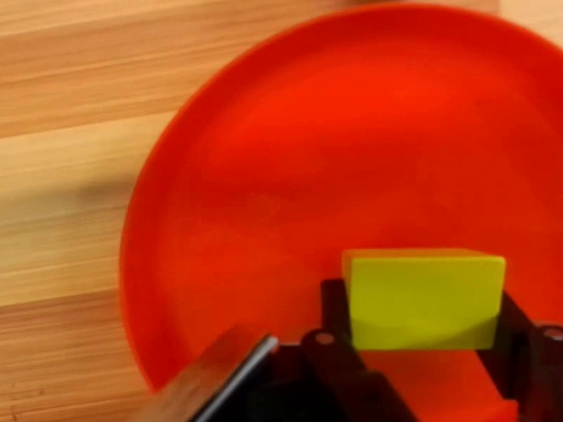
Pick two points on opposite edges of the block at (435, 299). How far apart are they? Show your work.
Actual size ~ 4.2 cm
Opposite edges: (349, 299), (500, 299)
Size in the image = 500 - 349 = 151 px
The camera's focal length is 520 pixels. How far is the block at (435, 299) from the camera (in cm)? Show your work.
Distance = focal length * actual size / size in the image = 520 * 4.2 / 151 = 14.5 cm
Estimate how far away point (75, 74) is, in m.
0.174
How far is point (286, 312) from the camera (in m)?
0.204
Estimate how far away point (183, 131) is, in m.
0.167
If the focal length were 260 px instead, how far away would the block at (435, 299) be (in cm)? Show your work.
Distance = focal length * actual size / size in the image = 260 * 4.2 / 151 = 7.2 cm
